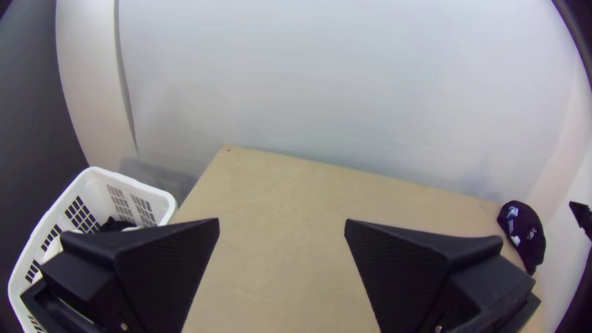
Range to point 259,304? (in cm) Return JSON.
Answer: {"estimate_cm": 28.3}
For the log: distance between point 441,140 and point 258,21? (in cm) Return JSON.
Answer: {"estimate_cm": 58.0}
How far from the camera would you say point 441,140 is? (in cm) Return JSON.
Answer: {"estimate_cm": 48.6}
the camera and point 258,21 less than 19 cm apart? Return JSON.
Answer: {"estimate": false}
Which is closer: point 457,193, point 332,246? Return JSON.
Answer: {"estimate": "point 332,246"}
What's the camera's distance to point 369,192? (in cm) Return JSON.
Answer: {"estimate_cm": 50.5}
